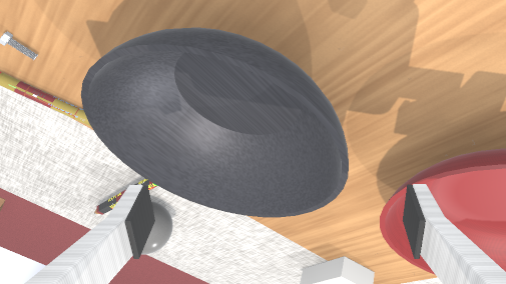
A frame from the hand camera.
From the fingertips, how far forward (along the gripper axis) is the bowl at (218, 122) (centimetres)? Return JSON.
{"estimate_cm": 6.9}

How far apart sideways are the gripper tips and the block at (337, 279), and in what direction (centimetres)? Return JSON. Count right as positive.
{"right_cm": 3.9}

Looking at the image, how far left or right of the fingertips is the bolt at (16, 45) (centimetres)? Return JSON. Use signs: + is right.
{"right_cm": -14.2}

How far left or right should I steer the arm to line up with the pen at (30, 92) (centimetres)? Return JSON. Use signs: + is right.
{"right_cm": -15.2}

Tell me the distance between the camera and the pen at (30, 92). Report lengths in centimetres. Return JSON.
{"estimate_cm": 26.3}

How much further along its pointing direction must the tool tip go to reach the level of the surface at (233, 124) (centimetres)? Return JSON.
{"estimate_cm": 6.7}

